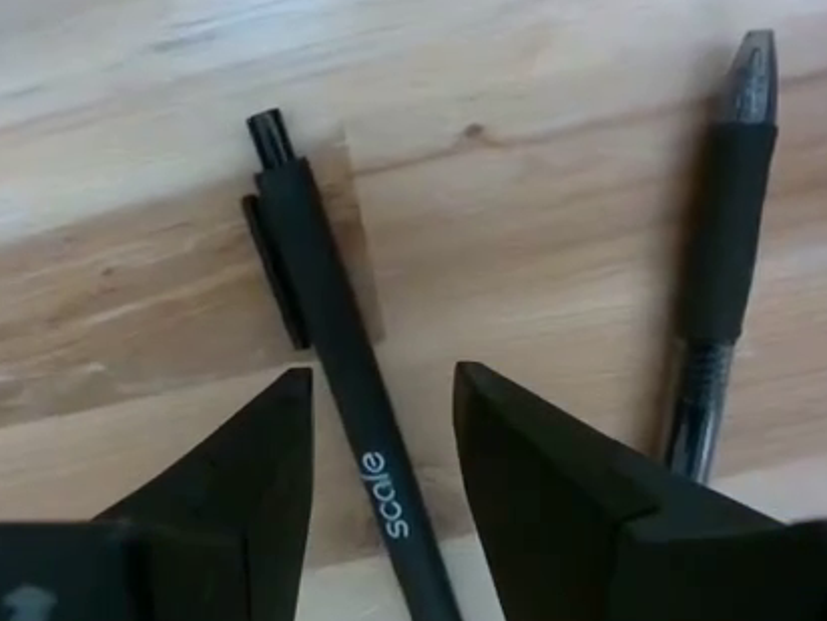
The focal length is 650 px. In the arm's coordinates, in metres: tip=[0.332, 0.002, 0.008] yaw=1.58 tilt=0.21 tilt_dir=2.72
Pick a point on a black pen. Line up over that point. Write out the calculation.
Black pen: pixel (326, 294)
Where the gripper would land: (371, 373)
Offset right in the image ≈ -0.008 m
Offset up in the image ≈ 0.015 m
Image right, in the arm's axes = (cos(yaw), sin(yaw)) = (cos(1.58), sin(1.58)) = (-0.009, 1.000)
Image up, in the arm's axes = (-sin(yaw), cos(yaw)) = (-1.000, -0.009)
Move = offset right × image right + offset up × image up = -0.008 × (-0.009, 1.000) + 0.015 × (-1.000, -0.009) = (-0.015, -0.008) m
New position = tip + move = (0.332, 0.002) + (-0.015, -0.008) = (0.317, -0.006) m
Length of the move = √((-0.015)² + (-0.008)²) = 0.017 m
Lined up already (within 0.02 m)? 0.017 < 0.02, so yes
